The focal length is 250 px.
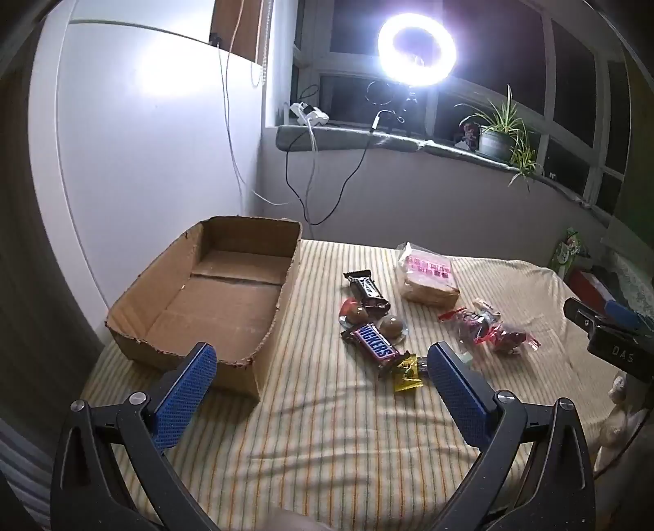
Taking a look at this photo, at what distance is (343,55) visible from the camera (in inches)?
39.28

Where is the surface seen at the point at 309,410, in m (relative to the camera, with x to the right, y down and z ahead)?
(-0.011, 0.122, 0.198)

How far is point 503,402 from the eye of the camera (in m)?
0.06

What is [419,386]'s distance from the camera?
0.21 m

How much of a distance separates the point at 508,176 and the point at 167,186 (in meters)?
0.91

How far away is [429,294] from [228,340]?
25.6 cm

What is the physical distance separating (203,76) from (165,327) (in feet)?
1.40

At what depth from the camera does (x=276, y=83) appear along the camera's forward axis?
0.64m

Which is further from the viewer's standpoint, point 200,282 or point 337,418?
point 200,282

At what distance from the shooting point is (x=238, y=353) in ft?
0.79

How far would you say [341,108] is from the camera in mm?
1253

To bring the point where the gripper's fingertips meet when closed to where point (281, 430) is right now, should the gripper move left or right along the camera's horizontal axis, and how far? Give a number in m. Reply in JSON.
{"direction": "left", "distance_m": 0.034}

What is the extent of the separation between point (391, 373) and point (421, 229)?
632mm

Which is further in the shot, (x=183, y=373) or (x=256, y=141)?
(x=256, y=141)

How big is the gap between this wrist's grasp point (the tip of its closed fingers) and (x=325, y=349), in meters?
0.14

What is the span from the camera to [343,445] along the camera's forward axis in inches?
6.75

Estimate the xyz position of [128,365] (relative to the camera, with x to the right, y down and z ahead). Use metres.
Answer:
(-0.213, 0.103, 0.202)

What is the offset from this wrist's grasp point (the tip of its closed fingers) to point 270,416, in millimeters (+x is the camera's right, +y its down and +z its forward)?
(-44, 90, 60)

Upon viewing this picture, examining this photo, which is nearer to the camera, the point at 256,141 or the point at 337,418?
the point at 337,418

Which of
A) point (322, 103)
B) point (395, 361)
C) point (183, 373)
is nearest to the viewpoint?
point (183, 373)

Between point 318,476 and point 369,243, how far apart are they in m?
0.73

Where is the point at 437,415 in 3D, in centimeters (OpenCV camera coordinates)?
(10.9, 13.5, 19.2)

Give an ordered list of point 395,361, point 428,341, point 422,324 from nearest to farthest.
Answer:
point 395,361
point 428,341
point 422,324

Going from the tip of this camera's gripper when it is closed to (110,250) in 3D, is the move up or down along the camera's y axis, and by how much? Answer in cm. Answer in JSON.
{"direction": "up", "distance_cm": 6.1}

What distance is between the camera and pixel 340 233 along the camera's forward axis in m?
0.80

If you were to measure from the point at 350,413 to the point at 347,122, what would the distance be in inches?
59.25

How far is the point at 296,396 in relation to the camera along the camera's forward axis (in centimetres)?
20.9
